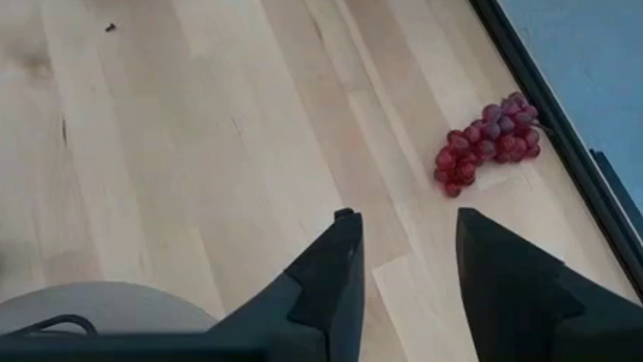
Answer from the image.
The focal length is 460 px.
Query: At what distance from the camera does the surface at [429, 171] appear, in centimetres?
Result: Roughly 47.6 cm from the viewpoint.
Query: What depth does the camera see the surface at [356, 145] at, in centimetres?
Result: 48.4 cm or so.
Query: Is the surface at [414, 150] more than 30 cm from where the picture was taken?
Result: yes
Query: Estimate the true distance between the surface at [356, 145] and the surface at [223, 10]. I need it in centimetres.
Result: Just about 22.6 cm.
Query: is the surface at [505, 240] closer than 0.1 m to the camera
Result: yes
